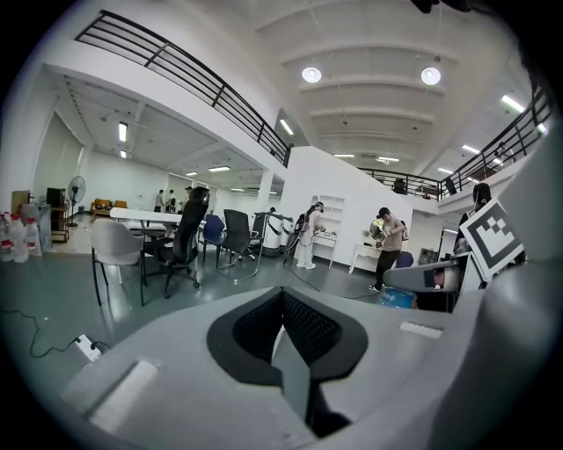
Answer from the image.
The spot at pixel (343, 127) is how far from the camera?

5.39 m.

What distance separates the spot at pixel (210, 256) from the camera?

2.43 m.

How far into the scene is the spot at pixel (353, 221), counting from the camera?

3.40 m.

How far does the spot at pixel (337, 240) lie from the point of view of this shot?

3.56 m.

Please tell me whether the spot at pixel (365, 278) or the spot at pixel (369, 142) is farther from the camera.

The spot at pixel (369, 142).

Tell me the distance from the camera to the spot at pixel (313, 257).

3.95 m.

